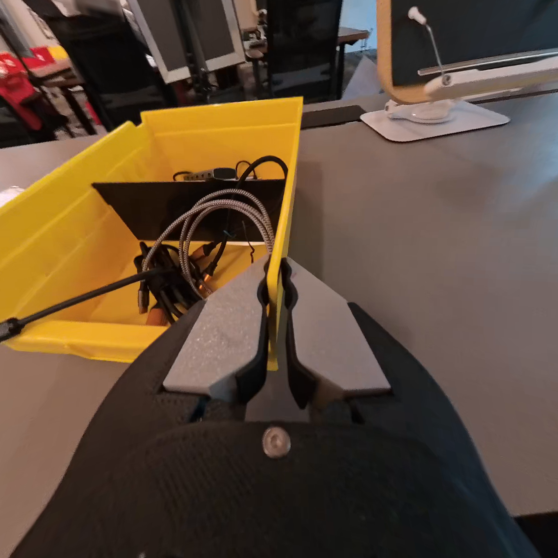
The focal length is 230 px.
Between the yellow bin at pixel (x=211, y=130) and the black divider at pixel (x=169, y=202), which is at greater depth? the yellow bin
How far back from the lens is the grey desk at pixel (x=423, y=241)? Use cm. Round it. 25 cm
Estimate the distance that separates the grey desk at pixel (x=423, y=241) and the black divider at pixel (x=169, y=202). Use cm. Round it. 26 cm
Estimate depth: the spot at pixel (x=166, y=370). Use cm. Round it. 7 cm
Tell me if the spot at pixel (x=209, y=5) is farther away than the spot at pixel (x=320, y=96). no
Say the depth of the spot at pixel (x=29, y=23). Use cm. Round it. 374 cm
what is distance of the spot at pixel (x=289, y=415) to the camera
Use cm. Round it. 16 cm
Along the viewing direction, how far away is the spot at pixel (x=56, y=83)? Use cm. Round it. 174 cm
